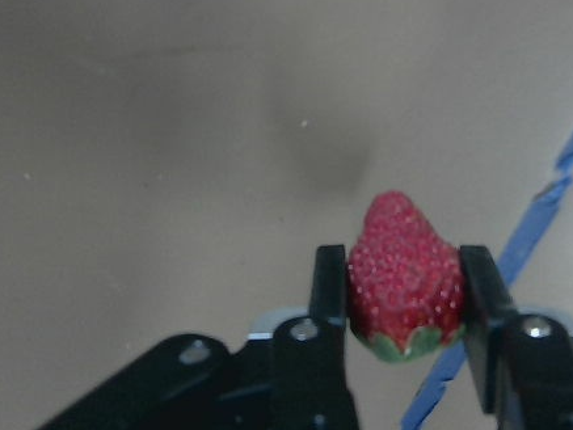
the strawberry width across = 2.6 cm
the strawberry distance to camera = 13.9 cm
